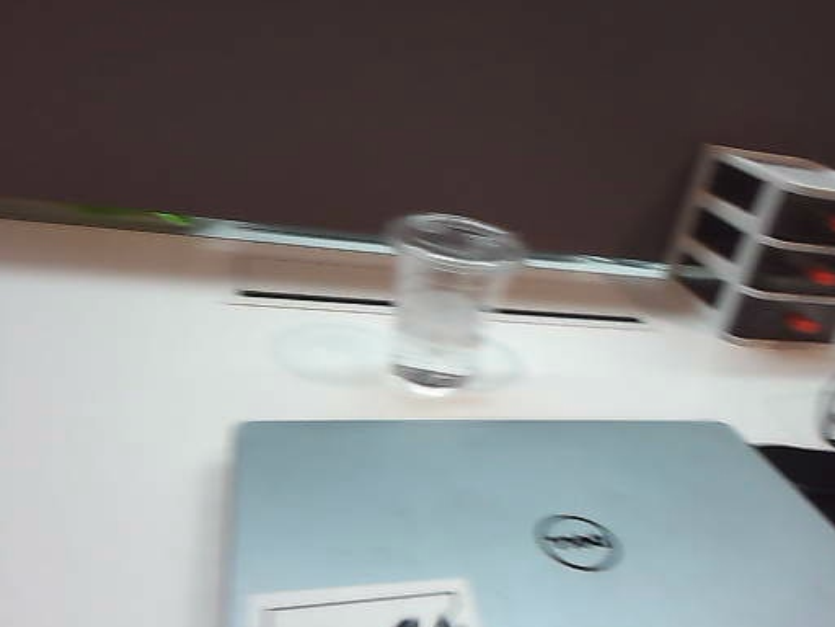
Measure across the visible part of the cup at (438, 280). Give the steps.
True size: about 11.9 cm
Opposite edges: (399, 377), (465, 218)
Size in the image = sqrt((465 - 399)^2 + (377 - 218)^2) = 172 px
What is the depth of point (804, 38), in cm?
73.7
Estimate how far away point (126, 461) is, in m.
0.386
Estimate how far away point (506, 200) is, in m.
0.749
